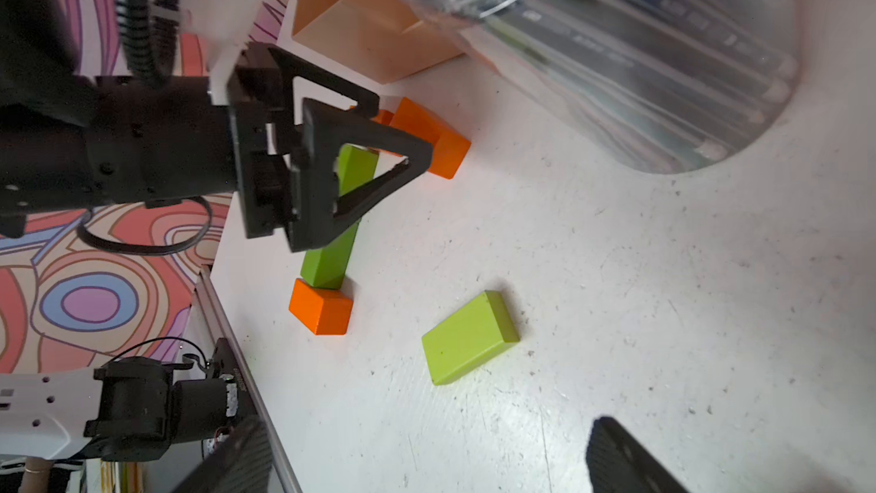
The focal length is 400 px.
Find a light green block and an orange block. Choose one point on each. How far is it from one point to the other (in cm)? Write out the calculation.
Light green block: pixel (477, 333), depth ≈ 22.7 cm
Orange block: pixel (320, 308), depth ≈ 33.2 cm
Gap across the image ≈ 12.1 cm
Depth gap = 33.2 − 22.7 = 10.5 cm
Distance = √(gap across the image² + depth gap²) = √(12.1² + 10.5²) = 16.0 cm
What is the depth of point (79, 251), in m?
0.605
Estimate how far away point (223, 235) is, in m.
0.666
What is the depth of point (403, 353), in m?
0.289
